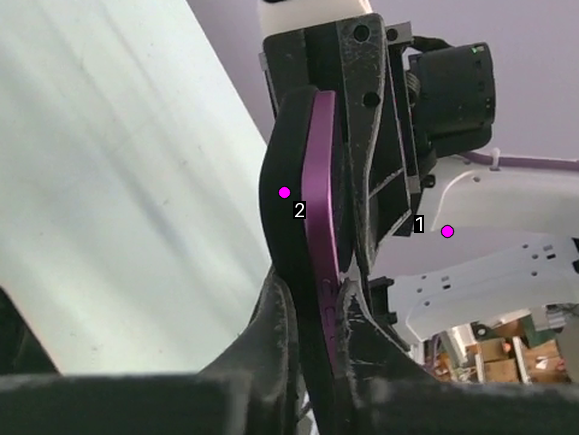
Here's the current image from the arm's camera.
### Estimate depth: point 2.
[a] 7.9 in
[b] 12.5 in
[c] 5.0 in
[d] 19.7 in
c

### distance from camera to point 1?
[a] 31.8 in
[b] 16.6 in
a

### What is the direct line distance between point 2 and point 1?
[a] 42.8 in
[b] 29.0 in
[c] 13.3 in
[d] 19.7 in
b

